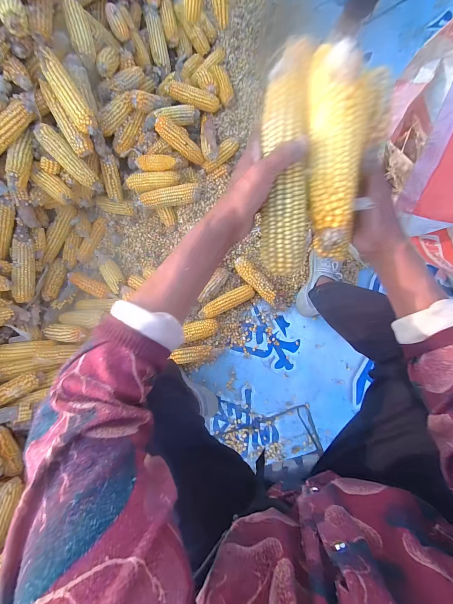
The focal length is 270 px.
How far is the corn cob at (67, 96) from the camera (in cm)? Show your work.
Edge pixels: (38, 48), (92, 134)
Real span ≈ 22.2 cm
Apparent span = sqrt((92 - 38)^2 + (134 - 48)^2) = 102 px
Distance = focal length * real span / apparent span = 270 * 22.2 / 102 = 58.8 cm
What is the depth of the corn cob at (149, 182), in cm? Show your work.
Edge pixels: (127, 186), (178, 173)
Real span ≈ 14.5 cm
Apparent span = sqrt((178 - 127)^2 + (186 - 173)^2) = 53 px
Distance = focal length * real span / apparent span = 270 * 14.5 / 53 = 73.9 cm
